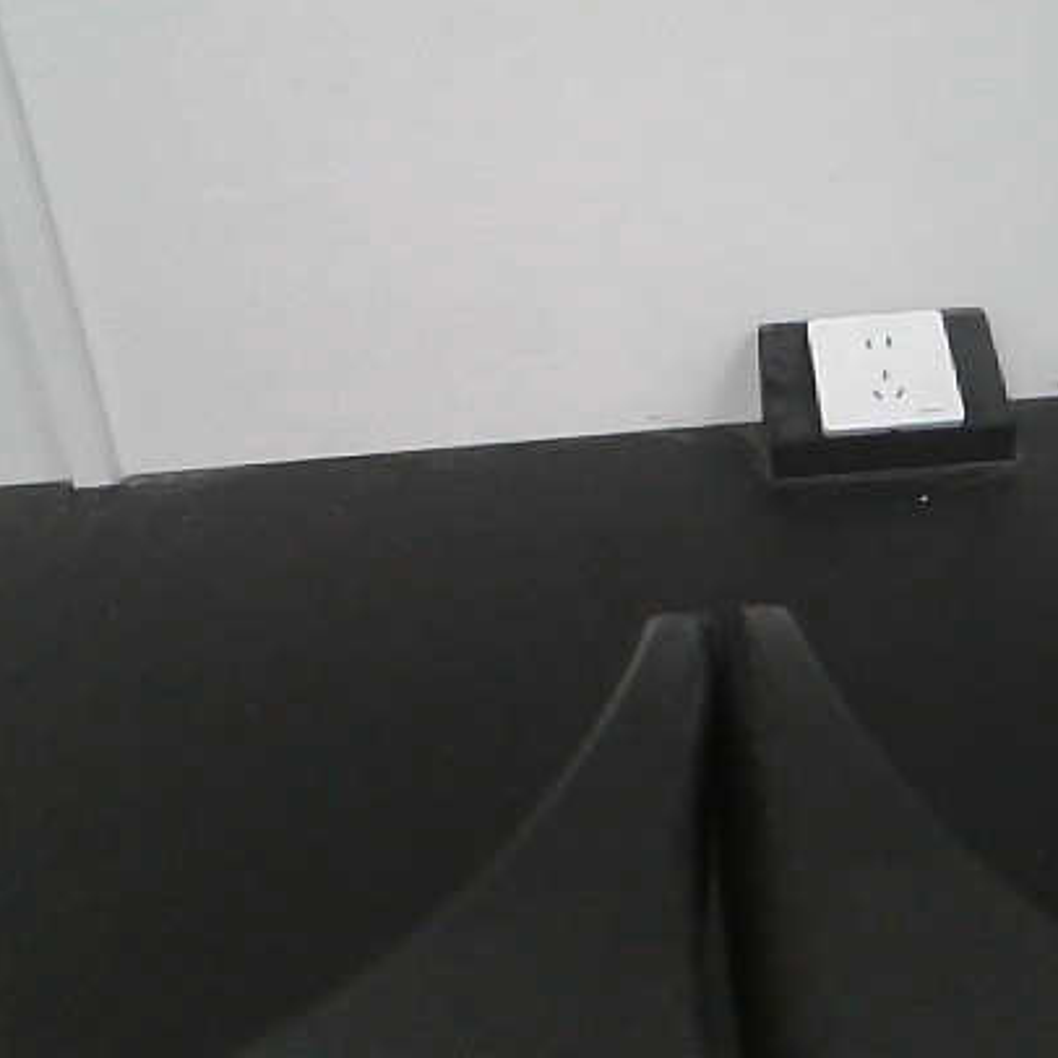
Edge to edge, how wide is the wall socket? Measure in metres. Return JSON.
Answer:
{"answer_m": 0.085}
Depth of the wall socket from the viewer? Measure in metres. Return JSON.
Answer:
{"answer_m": 0.781}
